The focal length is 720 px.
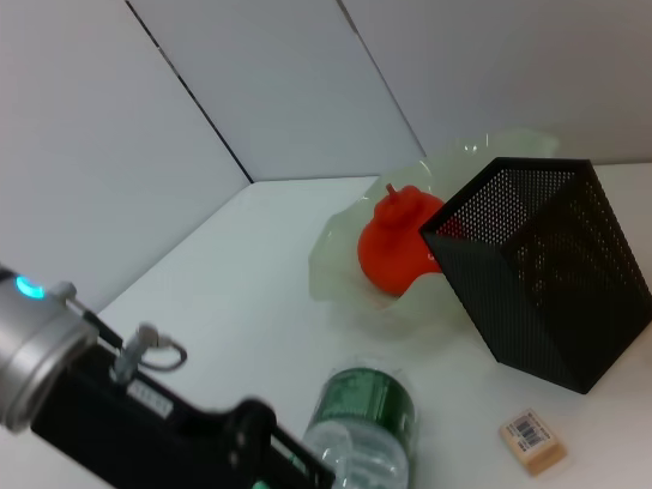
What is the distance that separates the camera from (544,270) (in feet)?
1.244

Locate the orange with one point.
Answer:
[399,242]

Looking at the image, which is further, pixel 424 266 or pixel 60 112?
pixel 60 112

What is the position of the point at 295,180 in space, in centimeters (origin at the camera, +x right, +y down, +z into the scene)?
(-4.1, -8.7, 98.1)

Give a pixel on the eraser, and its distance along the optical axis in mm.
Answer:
(532, 440), 384 mm

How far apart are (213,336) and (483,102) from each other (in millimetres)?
341

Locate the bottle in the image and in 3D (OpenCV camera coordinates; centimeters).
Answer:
(367, 450), at (2.2, 10.9, 38.3)

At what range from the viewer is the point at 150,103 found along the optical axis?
100.3 centimetres

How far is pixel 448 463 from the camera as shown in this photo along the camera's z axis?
41.7cm

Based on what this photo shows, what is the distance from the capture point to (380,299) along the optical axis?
58.9 centimetres

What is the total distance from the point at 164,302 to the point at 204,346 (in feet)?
0.590

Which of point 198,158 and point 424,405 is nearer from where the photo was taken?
point 424,405

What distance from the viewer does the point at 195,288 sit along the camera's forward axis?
2.810 ft

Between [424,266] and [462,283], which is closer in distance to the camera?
[462,283]

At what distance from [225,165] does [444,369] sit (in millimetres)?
656

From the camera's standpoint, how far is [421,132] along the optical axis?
72.6 centimetres

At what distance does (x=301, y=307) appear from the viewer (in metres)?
0.671

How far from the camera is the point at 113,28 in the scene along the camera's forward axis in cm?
96.9

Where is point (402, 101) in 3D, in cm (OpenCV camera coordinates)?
(7.4, -14.0, 71.4)
